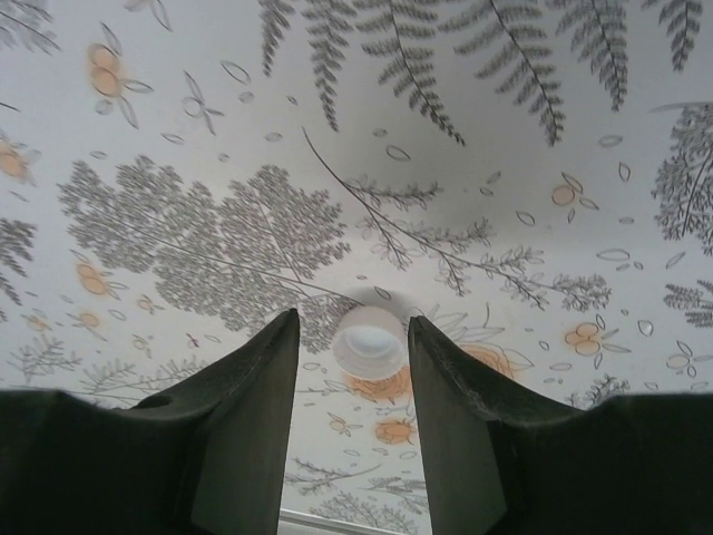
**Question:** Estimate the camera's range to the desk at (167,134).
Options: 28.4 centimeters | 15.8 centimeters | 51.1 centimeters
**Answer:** 15.8 centimeters

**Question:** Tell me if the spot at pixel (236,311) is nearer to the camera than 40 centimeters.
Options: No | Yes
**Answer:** Yes

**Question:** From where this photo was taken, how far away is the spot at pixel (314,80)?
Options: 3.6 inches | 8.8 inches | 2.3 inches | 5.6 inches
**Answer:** 5.6 inches

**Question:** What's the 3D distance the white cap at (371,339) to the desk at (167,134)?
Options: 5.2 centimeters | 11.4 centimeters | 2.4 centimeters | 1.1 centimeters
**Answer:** 11.4 centimeters

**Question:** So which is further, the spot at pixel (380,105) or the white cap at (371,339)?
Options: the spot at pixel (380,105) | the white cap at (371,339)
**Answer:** the white cap at (371,339)

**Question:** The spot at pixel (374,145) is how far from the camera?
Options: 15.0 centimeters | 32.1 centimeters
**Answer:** 15.0 centimeters

